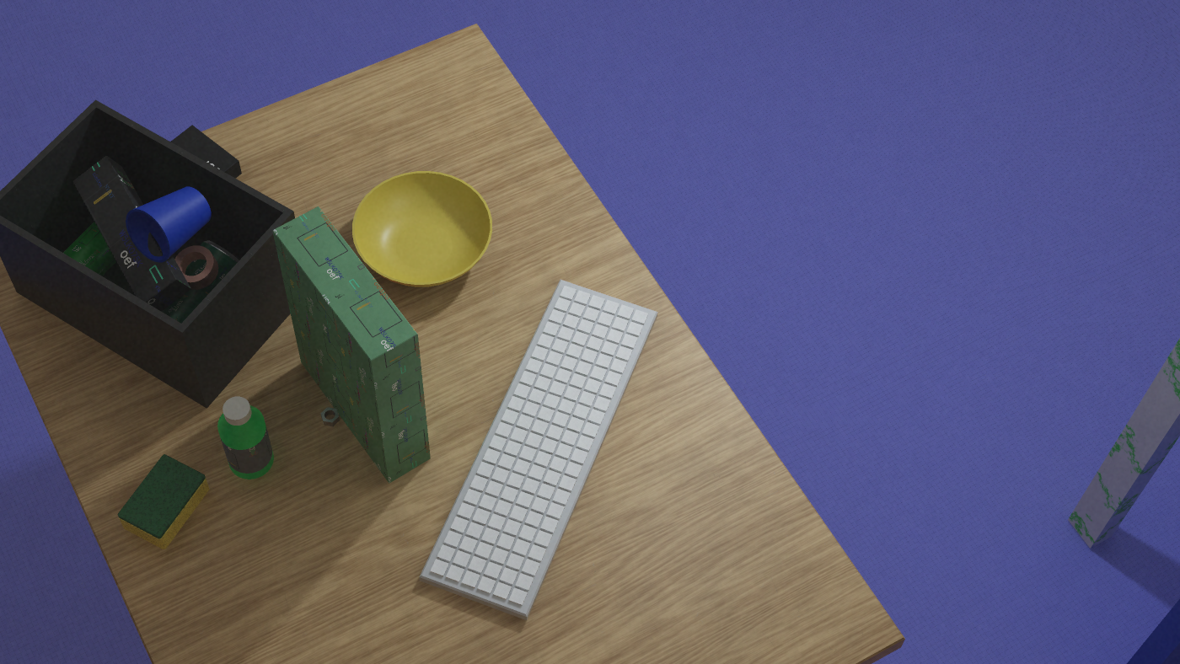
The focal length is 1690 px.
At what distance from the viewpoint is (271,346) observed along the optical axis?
2.07 metres

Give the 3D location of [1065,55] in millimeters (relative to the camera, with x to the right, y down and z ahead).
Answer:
(1004, -585, 3578)

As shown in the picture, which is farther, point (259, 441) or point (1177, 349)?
point (1177, 349)

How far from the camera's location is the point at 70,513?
2.94m

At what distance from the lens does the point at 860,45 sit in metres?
3.57

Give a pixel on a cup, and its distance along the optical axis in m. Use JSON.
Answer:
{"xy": [168, 222], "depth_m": 1.937}

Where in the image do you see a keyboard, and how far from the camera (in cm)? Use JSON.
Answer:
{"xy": [539, 451], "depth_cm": 198.4}

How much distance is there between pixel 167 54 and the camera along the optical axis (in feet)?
11.48

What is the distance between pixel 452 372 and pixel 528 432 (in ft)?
0.43

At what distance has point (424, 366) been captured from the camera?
206.0 centimetres

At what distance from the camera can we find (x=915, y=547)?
2.96m

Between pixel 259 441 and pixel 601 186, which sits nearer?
pixel 259 441

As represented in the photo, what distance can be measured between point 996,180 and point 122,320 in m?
2.00

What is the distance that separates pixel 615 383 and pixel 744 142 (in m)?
1.49

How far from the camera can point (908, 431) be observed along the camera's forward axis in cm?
308.0

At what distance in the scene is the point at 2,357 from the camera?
3.10 metres

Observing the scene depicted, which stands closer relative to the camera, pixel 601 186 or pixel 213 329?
pixel 213 329

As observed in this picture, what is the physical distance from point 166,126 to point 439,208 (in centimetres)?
141.3

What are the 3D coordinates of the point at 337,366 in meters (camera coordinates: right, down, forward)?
(-0.282, 0.039, 1.892)
